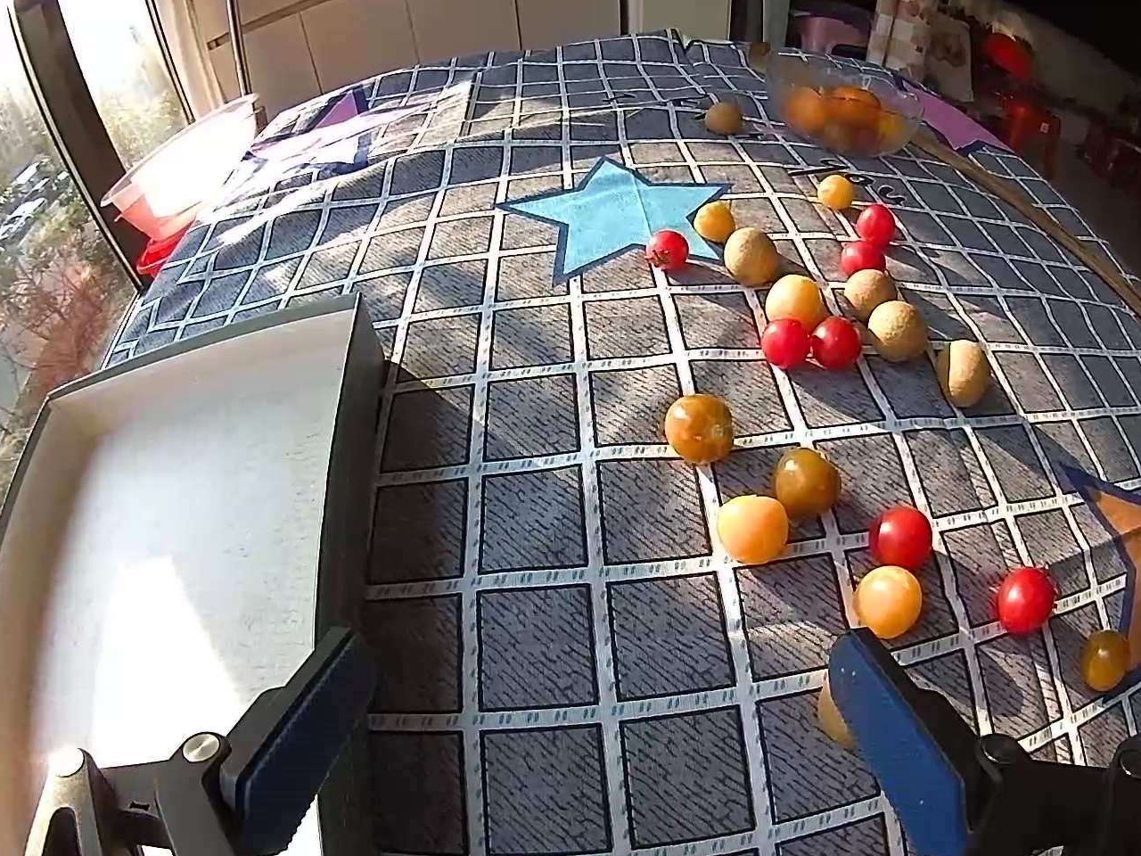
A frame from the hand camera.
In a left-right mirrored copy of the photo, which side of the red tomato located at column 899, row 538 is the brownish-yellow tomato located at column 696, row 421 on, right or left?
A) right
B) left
A)
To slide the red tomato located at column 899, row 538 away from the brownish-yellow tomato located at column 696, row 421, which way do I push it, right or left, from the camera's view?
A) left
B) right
B)
